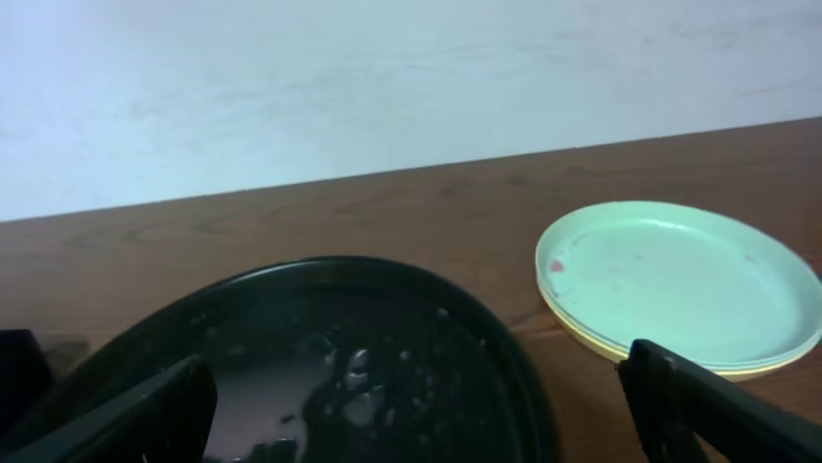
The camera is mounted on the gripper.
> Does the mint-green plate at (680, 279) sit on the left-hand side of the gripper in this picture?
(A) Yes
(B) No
B
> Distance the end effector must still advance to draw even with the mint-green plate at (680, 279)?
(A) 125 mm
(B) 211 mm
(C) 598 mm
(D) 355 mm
B
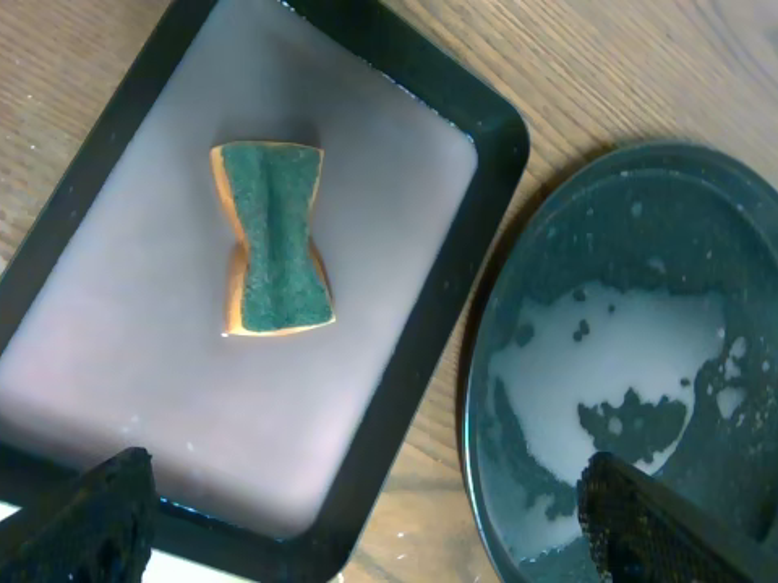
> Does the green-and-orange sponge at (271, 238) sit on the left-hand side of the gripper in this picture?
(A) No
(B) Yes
B
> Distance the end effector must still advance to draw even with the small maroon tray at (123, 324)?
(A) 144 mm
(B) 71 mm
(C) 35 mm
A
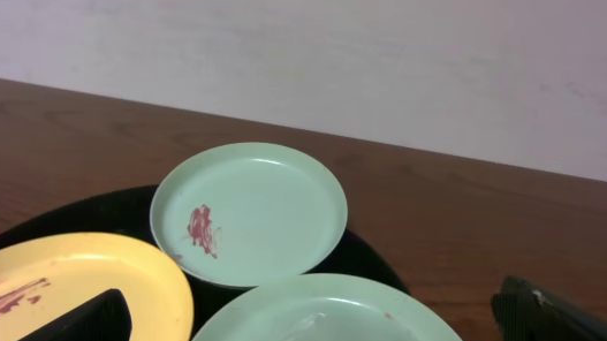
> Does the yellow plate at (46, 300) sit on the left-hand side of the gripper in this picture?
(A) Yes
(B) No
A
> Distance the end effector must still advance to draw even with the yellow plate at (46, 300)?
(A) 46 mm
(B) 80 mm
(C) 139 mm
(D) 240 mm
C
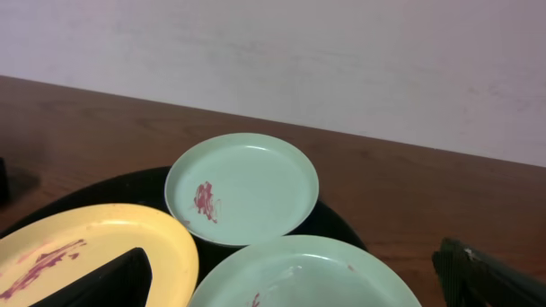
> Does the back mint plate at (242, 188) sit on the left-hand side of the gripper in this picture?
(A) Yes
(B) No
A
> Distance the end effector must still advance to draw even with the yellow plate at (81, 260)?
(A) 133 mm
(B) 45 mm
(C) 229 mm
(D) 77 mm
A
